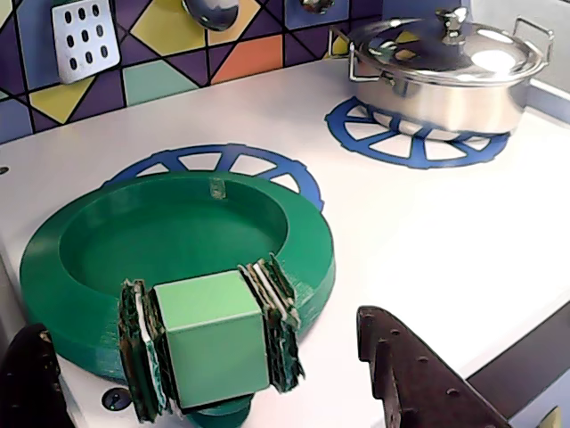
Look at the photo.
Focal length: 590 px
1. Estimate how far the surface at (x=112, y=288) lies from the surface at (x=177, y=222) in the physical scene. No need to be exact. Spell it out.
Five centimetres
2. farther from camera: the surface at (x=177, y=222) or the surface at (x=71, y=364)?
The surface at (x=177, y=222)
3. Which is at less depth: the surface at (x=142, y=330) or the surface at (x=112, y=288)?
The surface at (x=142, y=330)
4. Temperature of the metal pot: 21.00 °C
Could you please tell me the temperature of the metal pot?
21.00 °C
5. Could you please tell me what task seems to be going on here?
A gripper seems to be handling or reaching for a green object on a toy kitchen stovetop.
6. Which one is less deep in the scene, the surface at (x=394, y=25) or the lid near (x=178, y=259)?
The lid near (x=178, y=259)
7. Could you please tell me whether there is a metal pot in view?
Yes, there is a shiny metal pot in view.
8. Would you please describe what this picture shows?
It shows a white play-kitchen stovetop with blue burner shapes, a round green dish with a block-like green part at the front, a lidded silver pot, dark gripper jaws at the bottom, and a colourful tiled backsplash.
